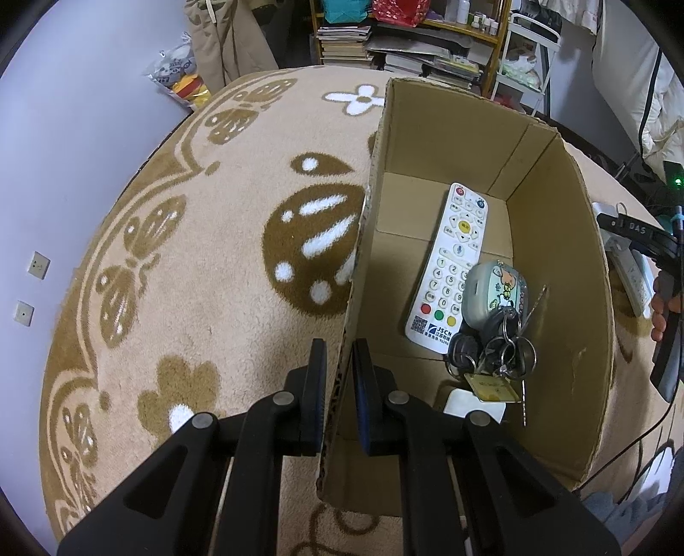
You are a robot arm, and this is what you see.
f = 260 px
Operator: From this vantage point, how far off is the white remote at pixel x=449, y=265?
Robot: It's about 18.9 centimeters away.
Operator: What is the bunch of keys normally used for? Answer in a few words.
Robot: Opening and locking locks
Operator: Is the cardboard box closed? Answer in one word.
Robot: No
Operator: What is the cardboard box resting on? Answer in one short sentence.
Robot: The cardboard box is resting on a beige and brown patterned rug or blanket.
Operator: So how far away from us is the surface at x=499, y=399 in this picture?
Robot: Depth: 13.9 centimeters.
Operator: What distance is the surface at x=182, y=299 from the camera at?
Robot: It's 21.6 centimeters away.
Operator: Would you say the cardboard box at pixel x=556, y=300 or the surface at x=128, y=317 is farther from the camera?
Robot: The surface at x=128, y=317, it's more distant.
